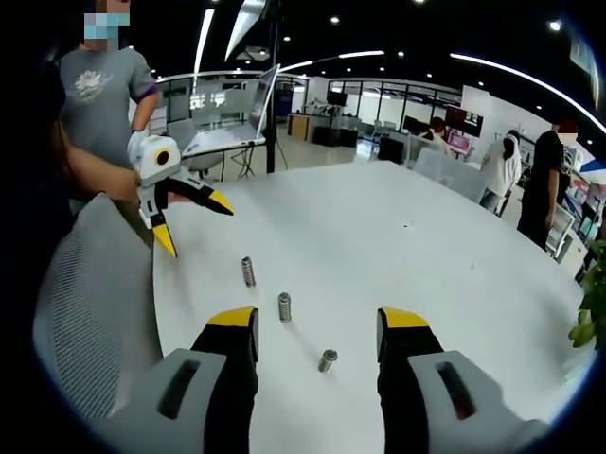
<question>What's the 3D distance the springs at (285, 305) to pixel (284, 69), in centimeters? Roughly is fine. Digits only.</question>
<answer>678</answer>
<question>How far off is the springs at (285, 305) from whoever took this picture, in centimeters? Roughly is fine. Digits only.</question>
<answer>24</answer>
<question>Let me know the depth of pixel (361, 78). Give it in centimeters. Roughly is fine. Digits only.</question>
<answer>470</answer>
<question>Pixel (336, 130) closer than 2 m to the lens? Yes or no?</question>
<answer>no</answer>
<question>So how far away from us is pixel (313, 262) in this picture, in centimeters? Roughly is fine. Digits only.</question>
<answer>36</answer>
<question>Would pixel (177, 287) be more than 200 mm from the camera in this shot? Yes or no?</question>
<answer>yes</answer>
